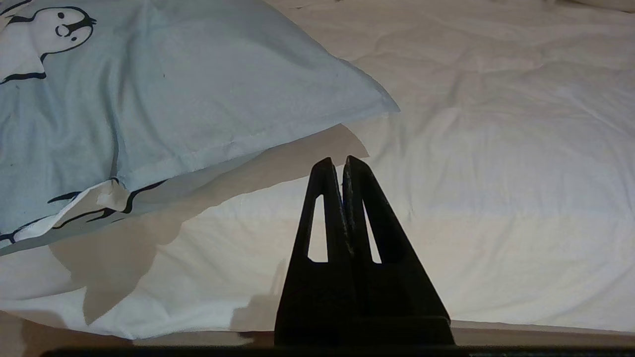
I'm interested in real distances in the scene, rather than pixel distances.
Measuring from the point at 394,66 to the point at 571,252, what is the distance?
34.7 centimetres

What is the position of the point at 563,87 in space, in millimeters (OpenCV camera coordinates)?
(358, -136, 463)

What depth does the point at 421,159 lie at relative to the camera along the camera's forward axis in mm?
362

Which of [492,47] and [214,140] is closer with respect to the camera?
[214,140]

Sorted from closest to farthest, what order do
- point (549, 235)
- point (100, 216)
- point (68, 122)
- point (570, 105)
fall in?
point (68, 122) → point (100, 216) → point (549, 235) → point (570, 105)

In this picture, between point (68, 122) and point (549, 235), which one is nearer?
point (68, 122)

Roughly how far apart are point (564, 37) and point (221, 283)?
0.735 metres

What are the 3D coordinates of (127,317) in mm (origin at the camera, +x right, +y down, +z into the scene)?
(-288, 207, 477)

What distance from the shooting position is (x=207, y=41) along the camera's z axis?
0.800ft

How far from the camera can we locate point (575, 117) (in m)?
0.409

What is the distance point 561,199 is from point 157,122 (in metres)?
0.403

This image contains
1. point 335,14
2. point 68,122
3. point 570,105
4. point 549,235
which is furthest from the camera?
point 335,14

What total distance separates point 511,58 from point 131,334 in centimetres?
76.3

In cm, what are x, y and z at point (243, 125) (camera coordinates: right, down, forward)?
(-5.8, -4.2, 24.6)

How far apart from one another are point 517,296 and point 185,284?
17.11 inches

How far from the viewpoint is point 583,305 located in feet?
1.346

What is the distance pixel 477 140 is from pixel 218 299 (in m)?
0.395

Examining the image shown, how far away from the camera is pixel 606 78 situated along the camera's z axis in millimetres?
489

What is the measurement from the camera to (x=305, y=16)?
0.679 meters

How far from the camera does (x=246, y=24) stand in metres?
0.255

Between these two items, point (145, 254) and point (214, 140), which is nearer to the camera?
point (214, 140)

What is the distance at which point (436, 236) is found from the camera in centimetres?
35.2

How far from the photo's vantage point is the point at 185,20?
0.801 feet
